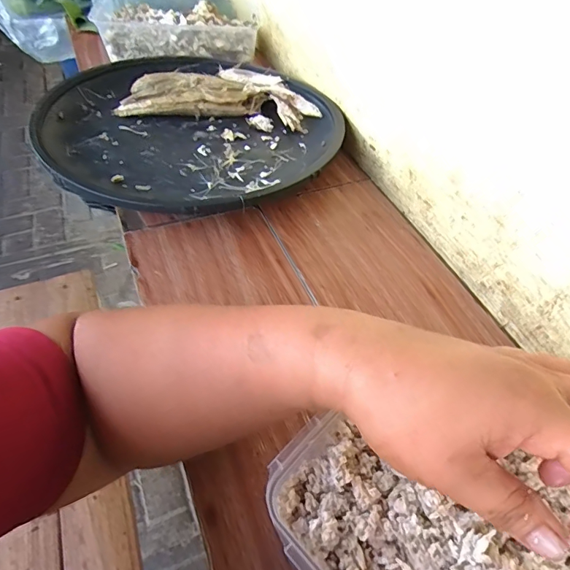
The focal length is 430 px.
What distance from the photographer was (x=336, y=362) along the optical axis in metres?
0.206

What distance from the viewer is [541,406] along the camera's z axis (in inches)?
6.86

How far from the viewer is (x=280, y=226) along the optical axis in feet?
1.602

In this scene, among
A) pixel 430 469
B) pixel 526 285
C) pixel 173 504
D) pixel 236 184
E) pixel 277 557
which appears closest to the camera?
pixel 430 469

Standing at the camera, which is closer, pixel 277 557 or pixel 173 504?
pixel 277 557

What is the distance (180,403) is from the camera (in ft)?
0.829

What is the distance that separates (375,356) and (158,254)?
1.001 ft

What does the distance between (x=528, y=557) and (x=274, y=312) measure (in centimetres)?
18.6

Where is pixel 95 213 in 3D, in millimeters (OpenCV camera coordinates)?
(-679, -257, 1580)

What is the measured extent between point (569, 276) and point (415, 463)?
23.8cm

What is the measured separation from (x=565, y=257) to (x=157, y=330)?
310mm

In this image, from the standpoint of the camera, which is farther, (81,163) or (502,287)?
(81,163)

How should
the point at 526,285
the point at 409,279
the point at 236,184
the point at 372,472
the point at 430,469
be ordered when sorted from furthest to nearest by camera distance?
the point at 236,184 → the point at 409,279 → the point at 526,285 → the point at 372,472 → the point at 430,469

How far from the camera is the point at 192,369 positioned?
25.1 centimetres

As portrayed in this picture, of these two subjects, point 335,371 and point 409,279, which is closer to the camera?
point 335,371

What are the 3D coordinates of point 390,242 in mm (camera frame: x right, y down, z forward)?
(117, -47, 475)

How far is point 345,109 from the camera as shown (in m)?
0.571

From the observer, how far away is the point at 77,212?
1.576 metres

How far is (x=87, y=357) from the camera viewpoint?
282 millimetres

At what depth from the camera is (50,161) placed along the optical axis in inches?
17.90

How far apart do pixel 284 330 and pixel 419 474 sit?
0.303ft

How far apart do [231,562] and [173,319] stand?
0.522 feet

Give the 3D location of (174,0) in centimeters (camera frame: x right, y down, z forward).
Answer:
(-19.3, -50.2, 77.3)
